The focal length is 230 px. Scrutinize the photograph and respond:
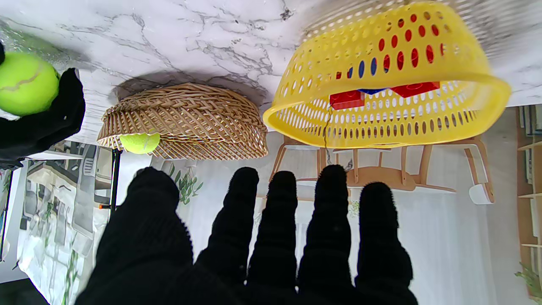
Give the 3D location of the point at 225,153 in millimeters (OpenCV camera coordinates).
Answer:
(-87, -17, 489)

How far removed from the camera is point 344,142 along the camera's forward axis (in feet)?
0.946

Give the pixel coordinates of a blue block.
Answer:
(372,91)

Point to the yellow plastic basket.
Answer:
(487, 90)

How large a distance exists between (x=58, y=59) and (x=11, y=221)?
12.194 feet

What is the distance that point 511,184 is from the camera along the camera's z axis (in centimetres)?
55.4

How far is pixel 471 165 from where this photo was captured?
58.2 centimetres

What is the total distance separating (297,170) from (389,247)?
2.119 feet

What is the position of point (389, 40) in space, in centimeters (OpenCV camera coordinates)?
(7.5, -7.4, 13.9)

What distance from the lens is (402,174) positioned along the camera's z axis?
0.615 meters

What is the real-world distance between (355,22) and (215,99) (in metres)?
0.174

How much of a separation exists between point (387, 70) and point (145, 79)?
28.4 centimetres

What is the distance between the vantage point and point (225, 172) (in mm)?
882

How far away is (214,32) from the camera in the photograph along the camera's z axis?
197 mm

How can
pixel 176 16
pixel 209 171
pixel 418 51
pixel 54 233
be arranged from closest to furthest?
pixel 418 51, pixel 176 16, pixel 209 171, pixel 54 233

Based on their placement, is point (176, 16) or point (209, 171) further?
point (209, 171)

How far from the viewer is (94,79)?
30.3 centimetres

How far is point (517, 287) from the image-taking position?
0.499m

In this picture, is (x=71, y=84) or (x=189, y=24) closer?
(x=189, y=24)
